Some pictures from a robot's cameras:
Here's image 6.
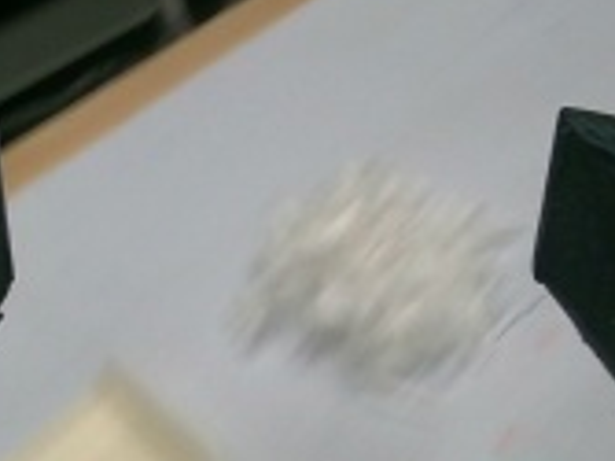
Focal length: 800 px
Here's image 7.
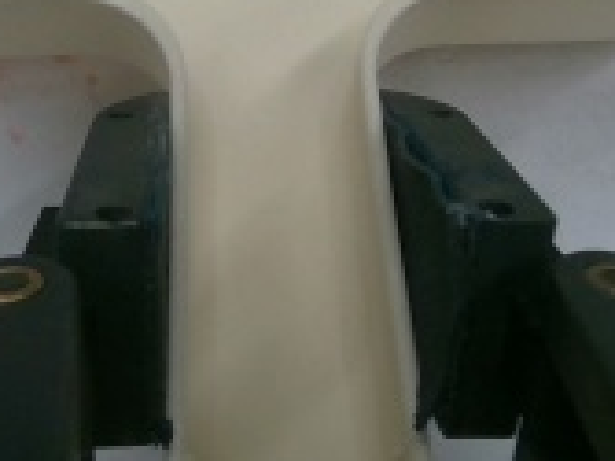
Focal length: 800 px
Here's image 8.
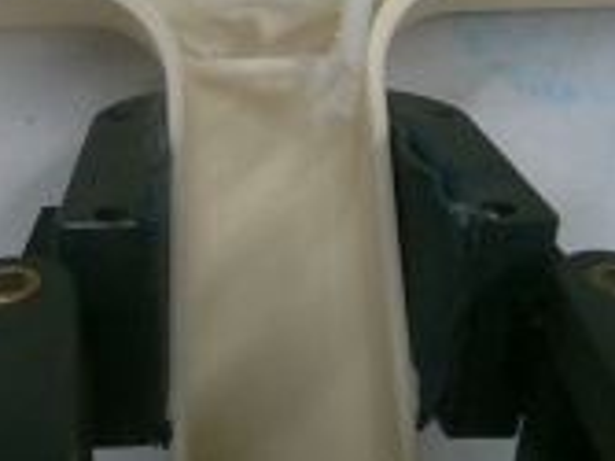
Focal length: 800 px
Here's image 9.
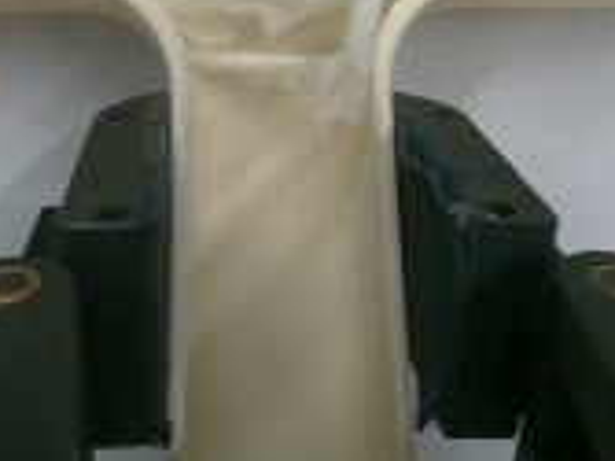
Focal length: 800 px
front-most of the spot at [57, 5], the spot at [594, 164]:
The spot at [57, 5]
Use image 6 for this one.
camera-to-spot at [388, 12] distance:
523 mm
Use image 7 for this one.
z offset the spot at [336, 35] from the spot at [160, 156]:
42 mm
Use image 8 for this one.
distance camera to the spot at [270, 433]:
90 mm
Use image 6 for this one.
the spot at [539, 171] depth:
355 mm
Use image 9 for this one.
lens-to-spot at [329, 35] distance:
97 mm
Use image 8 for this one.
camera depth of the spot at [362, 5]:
92 mm
